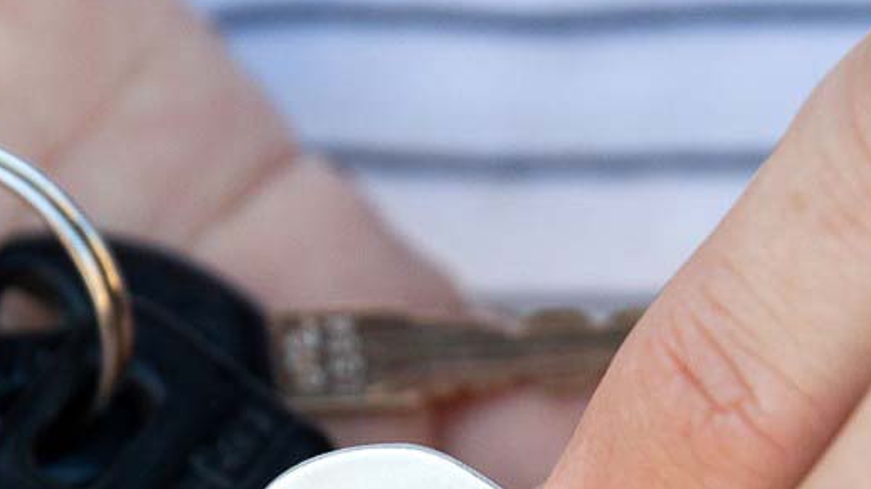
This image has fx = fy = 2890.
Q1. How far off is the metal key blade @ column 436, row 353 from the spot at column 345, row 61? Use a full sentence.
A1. As the crow flies, the spot at column 345, row 61 to the metal key blade @ column 436, row 353 is 0.036 m.

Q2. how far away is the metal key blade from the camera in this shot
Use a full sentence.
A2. Along the camera's viewing axis, the metal key blade is 0.196 m out.

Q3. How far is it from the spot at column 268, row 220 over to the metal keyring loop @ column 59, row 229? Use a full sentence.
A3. The distance separating the spot at column 268, row 220 and the metal keyring loop @ column 59, row 229 is roughly 0.033 m.

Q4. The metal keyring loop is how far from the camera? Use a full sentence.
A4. Relative to the camera, the metal keyring loop sits at a depth of 0.186 m.

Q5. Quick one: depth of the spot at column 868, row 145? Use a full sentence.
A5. Judging by eye, the spot at column 868, row 145 is 0.149 m from the camera.

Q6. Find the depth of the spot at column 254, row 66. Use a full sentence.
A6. In this image, the depth of the spot at column 254, row 66 is roughly 0.226 m.

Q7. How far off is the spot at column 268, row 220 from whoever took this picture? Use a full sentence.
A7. Along the camera's viewing axis, the spot at column 268, row 220 is 0.217 m out.

